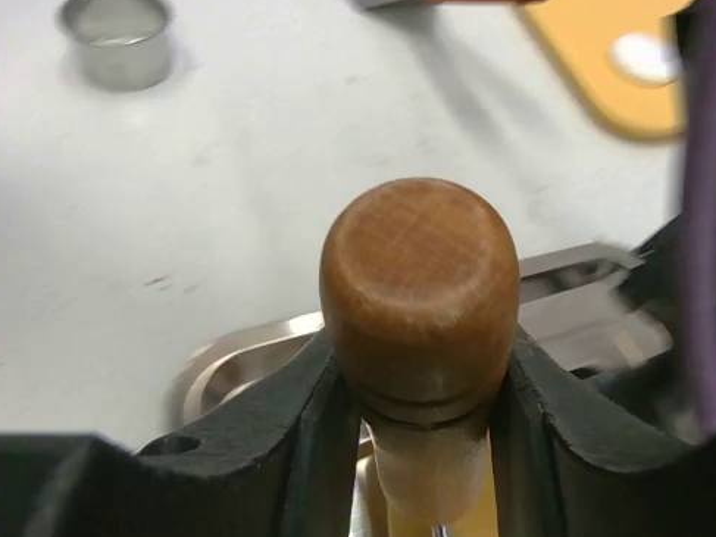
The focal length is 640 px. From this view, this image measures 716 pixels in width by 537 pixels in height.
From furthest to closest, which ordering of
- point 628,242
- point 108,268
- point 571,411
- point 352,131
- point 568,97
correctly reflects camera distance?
point 568,97
point 352,131
point 628,242
point 108,268
point 571,411

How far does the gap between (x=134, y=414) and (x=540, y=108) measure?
312 millimetres

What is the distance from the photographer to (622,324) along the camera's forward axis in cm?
32.0

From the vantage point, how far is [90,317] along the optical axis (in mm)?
304

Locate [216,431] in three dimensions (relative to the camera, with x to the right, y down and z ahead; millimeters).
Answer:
(-17, 20, 83)

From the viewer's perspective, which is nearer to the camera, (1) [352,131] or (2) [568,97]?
(1) [352,131]

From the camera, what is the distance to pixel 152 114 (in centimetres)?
38.8

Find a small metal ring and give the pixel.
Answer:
[119,37]

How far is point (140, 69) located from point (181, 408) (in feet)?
0.71

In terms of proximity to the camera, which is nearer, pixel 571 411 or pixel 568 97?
pixel 571 411

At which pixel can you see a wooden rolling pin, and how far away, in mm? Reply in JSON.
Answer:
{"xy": [421, 272], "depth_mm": 81}

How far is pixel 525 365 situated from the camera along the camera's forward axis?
10.6cm

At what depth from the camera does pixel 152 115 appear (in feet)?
1.27

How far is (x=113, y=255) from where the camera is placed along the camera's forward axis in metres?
0.33

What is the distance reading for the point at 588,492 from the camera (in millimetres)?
60

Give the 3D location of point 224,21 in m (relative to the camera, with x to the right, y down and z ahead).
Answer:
(-0.091, -0.171, 0.450)

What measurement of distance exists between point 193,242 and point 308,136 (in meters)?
0.10

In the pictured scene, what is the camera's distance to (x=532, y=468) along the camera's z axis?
0.09 metres

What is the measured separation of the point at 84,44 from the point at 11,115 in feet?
0.18
